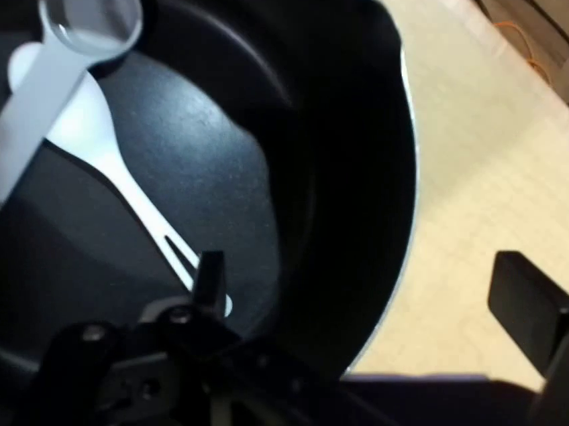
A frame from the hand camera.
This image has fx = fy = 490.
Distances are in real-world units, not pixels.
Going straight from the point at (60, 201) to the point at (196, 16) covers 11 centimeters.
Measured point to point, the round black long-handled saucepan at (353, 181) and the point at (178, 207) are 8 centimeters apart.
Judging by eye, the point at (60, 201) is 22 centimeters from the camera.
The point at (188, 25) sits 24 centimeters from the camera.
